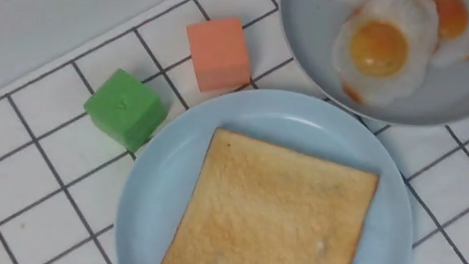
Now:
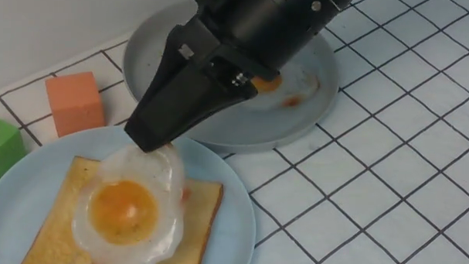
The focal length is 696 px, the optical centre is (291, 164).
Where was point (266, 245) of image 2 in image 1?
[420, 250]
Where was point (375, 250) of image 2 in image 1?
out of view
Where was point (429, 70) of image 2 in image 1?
out of view
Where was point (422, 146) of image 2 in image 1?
out of view
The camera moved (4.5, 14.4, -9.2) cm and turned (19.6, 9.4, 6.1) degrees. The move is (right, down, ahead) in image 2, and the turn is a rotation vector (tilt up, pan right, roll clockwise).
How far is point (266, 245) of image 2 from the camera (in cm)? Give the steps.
Match in image 1: (420, 250)
Lens distortion: small
Without the rotation = (420, 250) rotated by (-19.6, -9.4, -6.1) degrees = (333, 499)
Disparity in y = 499 - 245 = 254 px
Pixels from centre = 499 - 164 = 335 px
Depth = (focal length * move down - pixels from centre * move ahead) / disparity = (696 * 14.4 - 335 * (-9.2)) / 254 = (10022.4 - (-3082)) / 254 = 13104.4 / 254 = 51.6 cm
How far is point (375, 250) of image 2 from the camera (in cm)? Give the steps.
Match in image 1: out of view, so can't triangulate
Estimated depth: about 53.1 cm
